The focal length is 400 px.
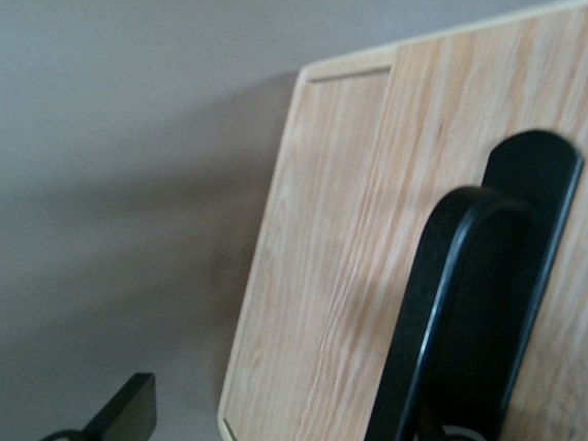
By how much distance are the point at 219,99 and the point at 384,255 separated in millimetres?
197

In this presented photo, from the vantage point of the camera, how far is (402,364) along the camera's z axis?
117mm

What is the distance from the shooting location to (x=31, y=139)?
274 millimetres

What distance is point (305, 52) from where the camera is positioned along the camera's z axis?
34.9 centimetres

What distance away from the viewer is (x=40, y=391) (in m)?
0.312

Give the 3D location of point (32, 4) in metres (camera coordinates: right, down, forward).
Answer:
(-0.165, -0.136, 0.259)

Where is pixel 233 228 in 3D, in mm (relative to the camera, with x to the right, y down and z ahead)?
(-54, 8, 356)

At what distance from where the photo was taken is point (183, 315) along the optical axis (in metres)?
0.353

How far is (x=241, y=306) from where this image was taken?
0.378 meters

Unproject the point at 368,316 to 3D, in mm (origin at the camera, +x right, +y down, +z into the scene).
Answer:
(40, 51, 211)

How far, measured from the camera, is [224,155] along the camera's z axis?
33.8 cm

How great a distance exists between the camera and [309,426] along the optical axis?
24.4 cm

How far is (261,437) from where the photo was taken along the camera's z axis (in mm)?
301

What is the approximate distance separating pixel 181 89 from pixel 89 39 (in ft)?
0.219

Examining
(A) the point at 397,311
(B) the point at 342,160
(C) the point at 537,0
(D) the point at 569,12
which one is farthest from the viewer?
(C) the point at 537,0

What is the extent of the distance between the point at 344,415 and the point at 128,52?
10.99 inches

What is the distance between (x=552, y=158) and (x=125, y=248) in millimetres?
290

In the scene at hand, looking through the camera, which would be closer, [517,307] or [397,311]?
[517,307]

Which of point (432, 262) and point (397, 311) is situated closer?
point (432, 262)

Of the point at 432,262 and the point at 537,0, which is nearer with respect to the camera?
the point at 432,262

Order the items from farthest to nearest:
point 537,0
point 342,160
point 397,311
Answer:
point 537,0 → point 342,160 → point 397,311

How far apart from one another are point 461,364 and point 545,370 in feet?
0.085

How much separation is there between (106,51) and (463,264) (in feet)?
0.914
